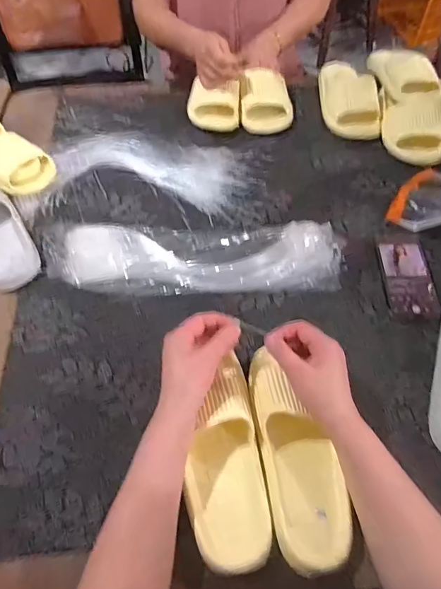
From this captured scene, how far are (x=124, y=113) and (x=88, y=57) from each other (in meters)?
1.737

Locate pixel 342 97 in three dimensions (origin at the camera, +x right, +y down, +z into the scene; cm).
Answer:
(25.6, -41.5, 89.4)

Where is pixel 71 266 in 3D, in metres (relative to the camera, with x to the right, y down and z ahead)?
(-0.223, -0.042, 0.635)

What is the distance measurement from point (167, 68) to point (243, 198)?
0.669 m

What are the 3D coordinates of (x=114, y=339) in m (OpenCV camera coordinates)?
(-0.148, 0.062, 0.596)

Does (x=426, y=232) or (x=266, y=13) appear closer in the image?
(x=426, y=232)

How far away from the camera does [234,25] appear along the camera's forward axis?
1008 mm

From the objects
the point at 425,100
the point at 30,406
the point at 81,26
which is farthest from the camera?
the point at 81,26

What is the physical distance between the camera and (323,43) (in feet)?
7.454

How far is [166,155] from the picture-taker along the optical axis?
2.649 ft

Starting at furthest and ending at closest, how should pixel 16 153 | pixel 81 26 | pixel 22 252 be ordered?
pixel 81 26
pixel 16 153
pixel 22 252

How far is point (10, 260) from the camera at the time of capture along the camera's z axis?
660 millimetres

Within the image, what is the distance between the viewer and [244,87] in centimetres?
87.5

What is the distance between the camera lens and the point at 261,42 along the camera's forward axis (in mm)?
925

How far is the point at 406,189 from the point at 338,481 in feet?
1.725

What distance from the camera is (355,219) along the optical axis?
72.6cm

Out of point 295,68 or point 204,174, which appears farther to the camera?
point 295,68

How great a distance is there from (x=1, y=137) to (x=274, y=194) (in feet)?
1.694

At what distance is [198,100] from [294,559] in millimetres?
811

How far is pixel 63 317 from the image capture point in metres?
0.620

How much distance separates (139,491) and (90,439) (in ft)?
0.418

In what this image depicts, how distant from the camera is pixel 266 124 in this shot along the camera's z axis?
86.4 centimetres
